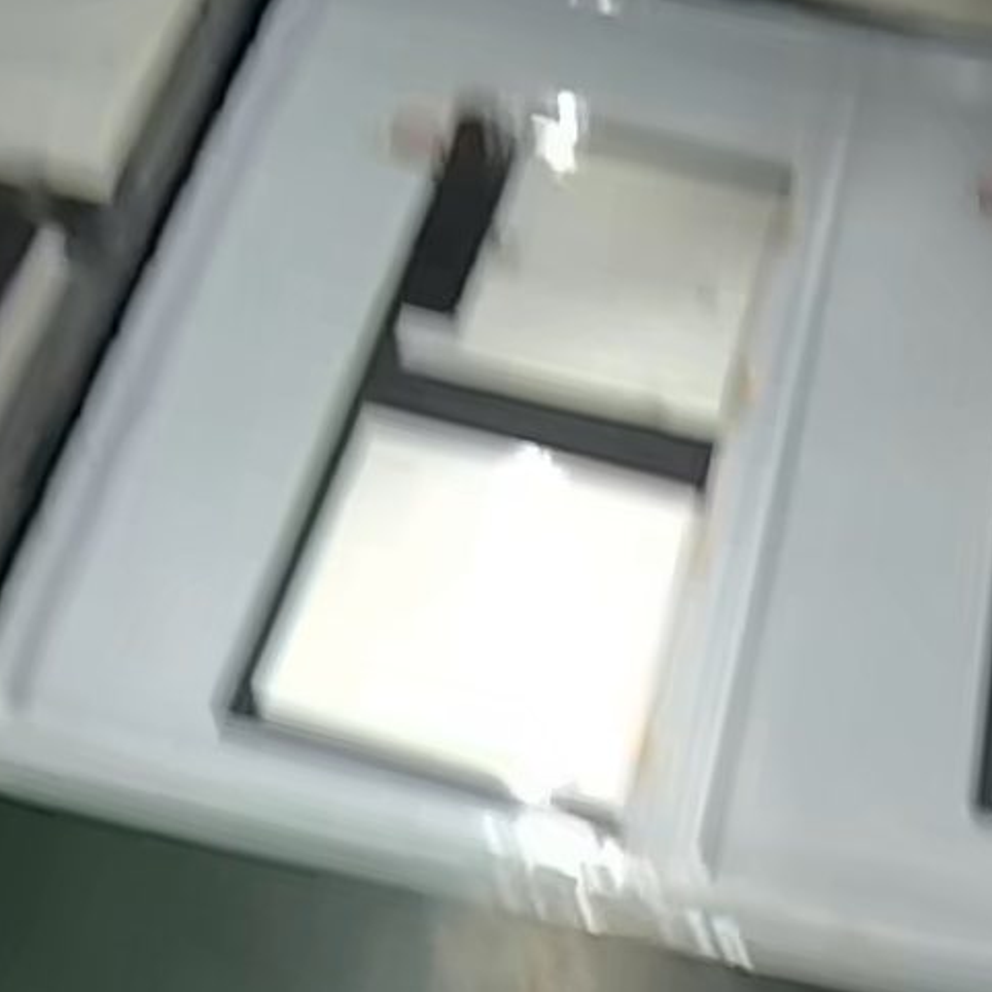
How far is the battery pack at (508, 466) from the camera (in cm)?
37.6
